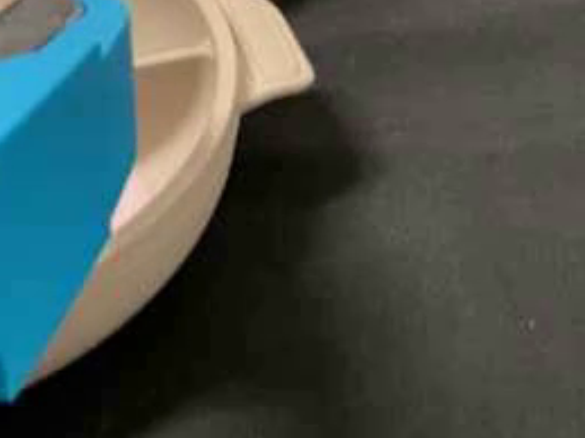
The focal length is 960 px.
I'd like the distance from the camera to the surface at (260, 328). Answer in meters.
The surface at (260, 328) sits about 0.250 m away.
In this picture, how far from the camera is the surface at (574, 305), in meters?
Around 0.245 m.
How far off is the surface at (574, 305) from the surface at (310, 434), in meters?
0.075 m or so.
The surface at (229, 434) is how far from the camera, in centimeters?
It's 23.0 cm away.
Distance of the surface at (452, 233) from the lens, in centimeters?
Around 26.6 cm.
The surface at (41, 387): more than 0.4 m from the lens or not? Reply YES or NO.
NO
